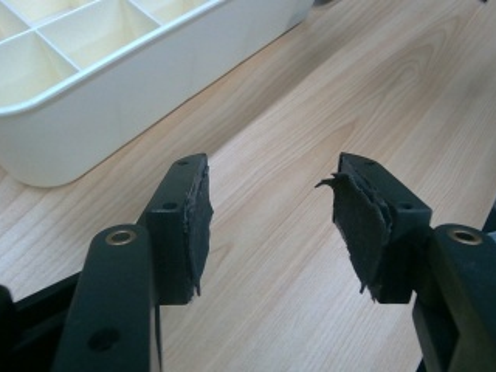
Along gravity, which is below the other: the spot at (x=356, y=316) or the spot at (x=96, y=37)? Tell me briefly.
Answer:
The spot at (x=356, y=316) is lower.
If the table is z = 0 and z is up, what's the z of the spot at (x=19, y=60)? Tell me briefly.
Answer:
It's 3.7 centimeters up.
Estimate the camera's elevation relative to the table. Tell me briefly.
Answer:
It's 19.0 centimeters up.
